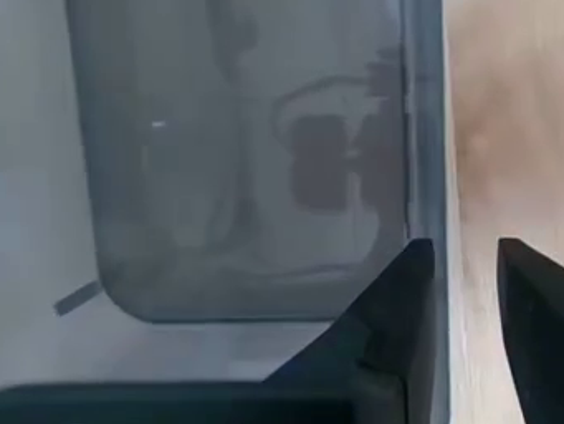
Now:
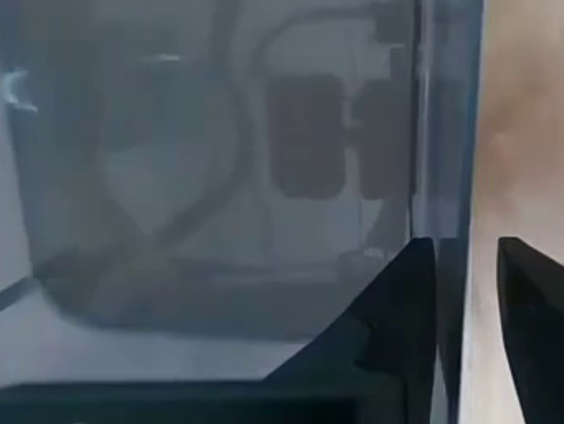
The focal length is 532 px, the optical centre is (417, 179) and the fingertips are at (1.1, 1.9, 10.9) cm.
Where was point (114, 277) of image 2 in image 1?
[166, 281]
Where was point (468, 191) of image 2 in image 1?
[444, 195]
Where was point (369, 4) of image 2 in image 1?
[364, 66]
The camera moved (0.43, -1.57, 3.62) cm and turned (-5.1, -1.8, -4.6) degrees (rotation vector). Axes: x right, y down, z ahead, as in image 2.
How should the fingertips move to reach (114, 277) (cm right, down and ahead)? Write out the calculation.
In image 1: (166, 281)
Lens distortion: small
With the camera's turn undone = (166, 281) rotated by (5.1, 1.8, 4.6) degrees = (184, 212)
Shift in x = 184 - 114 = 70 px
Pixels from centre = 184 - 417 = -233 px
Depth = (focal length · move right - pixels from centre · move ahead) / shift = (532 · 0.43 - (-233) · 3.62) / 70 = (228.76 - (-843.46)) / 70 = 1072.22 / 70 = 15.3 cm
Right of the camera = (x - centre x) · depth / focal length = (114 - 417) · 15.3 / 532 = -8.7 cm
Down from the camera = (y - centre y) · depth / focal length = (277 - 179) · 15.3 / 532 = 2.8 cm
From the fingertips = (right, down, depth) - fingertips = (-8.7, 2.8, 15.3) - (1.1, 1.9, 10.9) = (-9.8, 0.9, 4.4) cm
Between the fingers? no
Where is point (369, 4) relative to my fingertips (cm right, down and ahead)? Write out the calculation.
In image 1: (364, 66)
Lens distortion: small
With the camera's turn undone = (364, 66) rotated by (5.1, 1.8, 4.6) degrees = (391, 12)
Shift in x = 391 - 369 = 22 px
Pixels from centre = 391 - 417 = -26 px
Depth = (focal length · move right - pixels from centre · move ahead) / shift = (532 · 0.43 - (-26) · 3.62) / 22 = (228.76 - (-94.12)) / 22 = 322.88 / 22 = 14.7 cm
Right of the camera = (x - centre x) · depth / focal length = (369 - 417) · 14.7 / 532 = -1.3 cm
Down from the camera = (y - centre y) · depth / focal length = (4 - 179) · 14.7 / 532 = -4.8 cm
From the fingertips = (right, down, depth) - fingertips = (-1.3, -4.8, 14.7) - (1.1, 1.9, 10.9) = (-2.4, -6.7, 3.8) cm
Between the fingers? no
